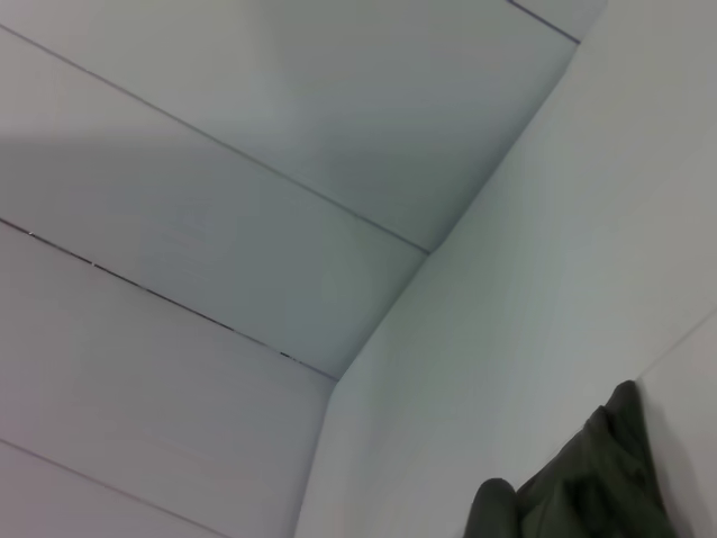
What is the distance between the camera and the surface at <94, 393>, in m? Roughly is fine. 1.11 meters
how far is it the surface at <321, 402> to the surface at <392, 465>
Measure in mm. 505 millimeters
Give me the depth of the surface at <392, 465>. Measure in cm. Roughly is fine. 81 centimeters
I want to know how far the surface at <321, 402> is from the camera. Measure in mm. 1299 millimeters
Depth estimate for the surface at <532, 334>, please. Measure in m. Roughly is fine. 0.62 meters
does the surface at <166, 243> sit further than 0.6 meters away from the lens yes
